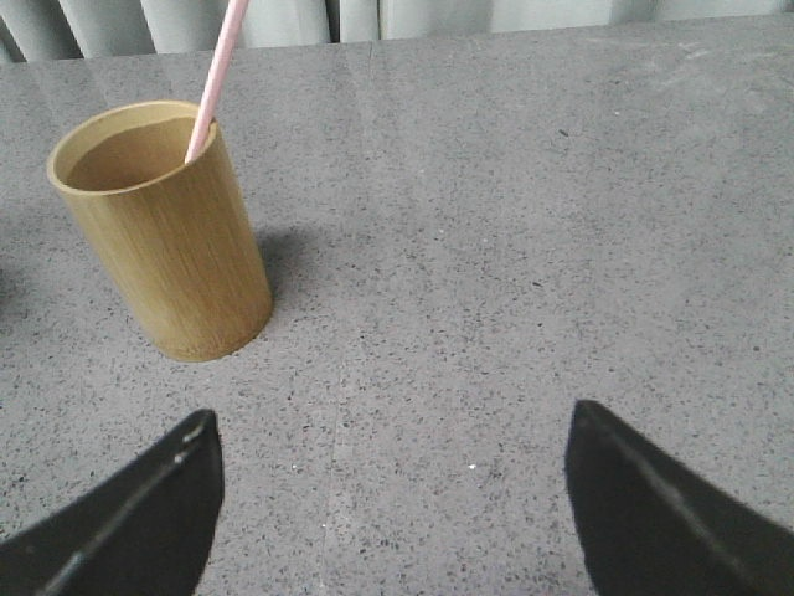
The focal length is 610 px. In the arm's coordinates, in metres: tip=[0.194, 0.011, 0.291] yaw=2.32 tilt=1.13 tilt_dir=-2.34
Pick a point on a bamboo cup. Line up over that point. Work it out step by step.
Bamboo cup: at (164, 220)
Going straight down, the gripper lands: below the picture
Offset right in the picture ≈ -0.118 m
Offset up in the picture ≈ 0.162 m
Picture right, in the arm's axes = (cos(yaw), sin(yaw)) = (cos(2.32), sin(2.32)) = (-0.681, 0.732)
Picture up, in the arm's axes = (-sin(yaw), cos(yaw)) = (-0.732, -0.681)
Move = offset right × picture right + offset up × picture up = -0.118 × (-0.681, 0.732) + 0.162 × (-0.732, -0.681) = (-0.038, -0.197) m
Goal = tip + move = (0.194, 0.011) + (-0.038, -0.197) = (0.156, -0.186) m
Length of the move = √((-0.038)² + (-0.197)²) = 0.201 m
Lined up already (within 0.02 m)? 0.201 ≥ 0.02, so no
